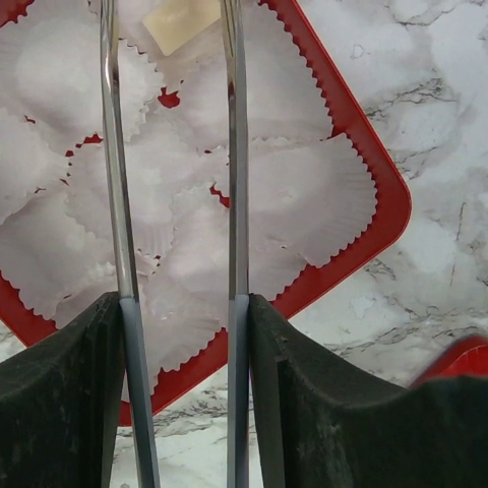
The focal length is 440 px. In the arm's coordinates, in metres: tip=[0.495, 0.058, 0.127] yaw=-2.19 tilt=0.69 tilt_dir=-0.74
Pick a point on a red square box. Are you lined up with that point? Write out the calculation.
Red square box: at (383, 194)
Where the gripper would land, going straight down: (175, 248)
Error right in the picture ≈ 0.105 m
Error up in the picture ≈ 0.030 m
Picture right, in the arm's axes = (cos(yaw), sin(yaw)) = (cos(-2.19), sin(-2.19)) = (-0.580, -0.814)
Picture up, in the arm's axes = (-sin(yaw), cos(yaw)) = (0.814, -0.580)
Move = error right × picture right + error up × picture up = 0.105 × (-0.580, -0.814) + 0.030 × (0.814, -0.580) = (-0.036, -0.103) m
Goal = tip + move = (0.495, 0.058) + (-0.036, -0.103) = (0.459, -0.045) m
Length of the move = √((-0.036)² + (-0.103)²) = 0.109 m
Lined up (within 0.02 m)? 0.109 ≥ 0.02, so no
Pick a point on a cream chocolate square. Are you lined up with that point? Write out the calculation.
Cream chocolate square: at (180, 22)
Where the gripper would land, going straight down: (175, 248)
Error right in the picture ≈ 0.003 m
Error up in the picture ≈ 0.111 m
Picture right, in the arm's axes = (cos(yaw), sin(yaw)) = (cos(-2.19), sin(-2.19)) = (-0.580, -0.814)
Picture up, in the arm's axes = (-sin(yaw), cos(yaw)) = (0.814, -0.580)
Move = error right × picture right + error up × picture up = 0.003 × (-0.580, -0.814) + 0.111 × (0.814, -0.580) = (0.089, -0.067) m
Goal = tip + move = (0.495, 0.058) + (0.089, -0.067) = (0.584, -0.009) m
Length of the move = √(0.089² + (-0.067)²) = 0.111 m
Lined up (within 0.02 m)? 0.111 ≥ 0.02, so no
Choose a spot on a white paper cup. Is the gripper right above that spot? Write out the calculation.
White paper cup: at (175, 66)
Where the gripper would land, going straight down: (175, 248)
Error right in the picture ≈ 0.000 m
Error up in the picture ≈ 0.092 m
Picture right, in the arm's axes = (cos(yaw), sin(yaw)) = (cos(-2.19), sin(-2.19)) = (-0.580, -0.814)
Picture up, in the arm's axes = (-sin(yaw), cos(yaw)) = (0.814, -0.580)
Move = error right × picture right + error up × picture up = 0.000 × (-0.580, -0.814) + 0.092 × (0.814, -0.580) = (0.075, -0.053) m
Goal = tip + move = (0.495, 0.058) + (0.075, -0.053) = (0.570, 0.005) m
Length of the move = √(0.075² + (-0.053)²) = 0.092 m
Lined up (within 0.02 m)? 0.092 ≥ 0.02, so no
